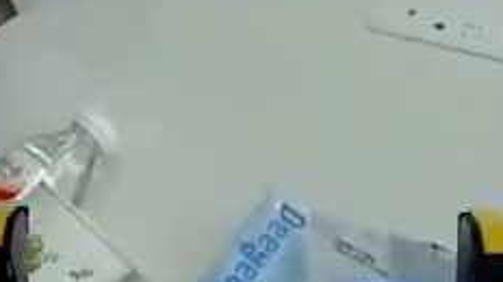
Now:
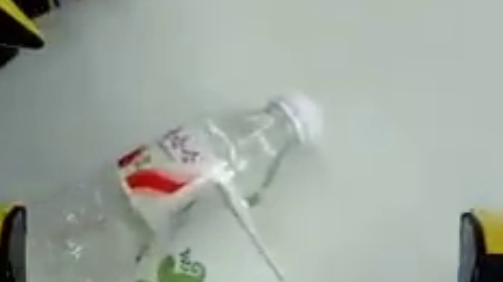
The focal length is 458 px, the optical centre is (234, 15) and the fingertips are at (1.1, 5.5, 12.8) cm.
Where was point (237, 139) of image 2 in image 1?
[52, 155]
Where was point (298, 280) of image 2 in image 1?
[125, 248]
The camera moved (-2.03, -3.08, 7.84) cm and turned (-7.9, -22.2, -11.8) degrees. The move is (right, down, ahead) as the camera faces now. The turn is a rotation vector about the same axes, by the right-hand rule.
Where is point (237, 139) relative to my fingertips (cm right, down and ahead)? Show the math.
Same point in image 1: (52, 155)
Lens distortion: significant, but it mostly cancels in the depth
Corrected for the turn = (52, 155) rotated by (7.9, 22.2, 11.8) degrees = (224, 62)
Shift in y = 62 - 139 = -77 px
Pixels from centre = 62 - 15 = 47 px
Depth = (focal length · move down - pixels from centre · move ahead) / shift = (458 · (-3.08) - 47 · 7.84) / (-77) = (-1410.64 - 368.48) / (-77) = -1779.12 / (-77) = 23.1 cm
Right of the camera ≈ 0.1 cm
Down from the camera ≈ 6.5 cm
From the fingertips = (right, down, depth) - fingertips = (0.1, 6.5, 23.1) - (1.1, 5.5, 12.8) = (-1.0, 1.0, 10.3) cm
Would the fingertips close on that exact spot? no
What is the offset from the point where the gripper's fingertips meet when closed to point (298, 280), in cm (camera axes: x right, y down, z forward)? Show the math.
Same point in image 1: (125, 248)
Lens distortion: too large to triangulate
Depth by eye ≈ 20.5 cm
Right of the camera ≈ 3.2 cm
Down from the camera ≈ 13.6 cm
From the fingertips = (right, down, depth) - fingertips = (3.2, 13.6, 20.5) - (1.1, 5.5, 12.8) = (2.1, 8.1, 7.7) cm
Would the fingertips close on that exact spot? no
